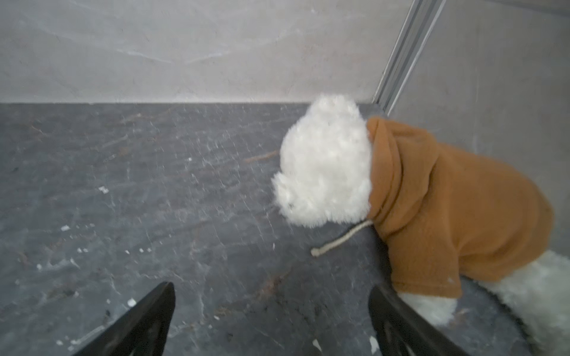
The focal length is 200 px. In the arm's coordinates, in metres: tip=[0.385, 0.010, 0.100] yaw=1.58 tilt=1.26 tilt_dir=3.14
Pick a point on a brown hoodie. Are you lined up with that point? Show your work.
Brown hoodie: at (432, 200)
Where the gripper would land if lowered straight down: (266, 335)
Gap right in the picture ~ 0.135 m
Gap up in the picture ~ 0.071 m
Picture right, in the arm's axes = (cos(yaw), sin(yaw)) = (cos(1.58), sin(1.58)) = (-0.009, 1.000)
Picture up, in the arm's axes = (-sin(yaw), cos(yaw)) = (-1.000, -0.009)
Move = gap right * picture right + gap up * picture up = 0.135 * (-0.009, 1.000) + 0.071 * (-1.000, -0.009) = (-0.072, 0.134) m
Target = tip + move = (0.385, 0.010) + (-0.072, 0.134) = (0.313, 0.144) m
Length of the move = sqrt((-0.072)**2 + 0.134**2) = 0.152 m
Lined up (within 0.02 m)? 0.152 >= 0.02, so no
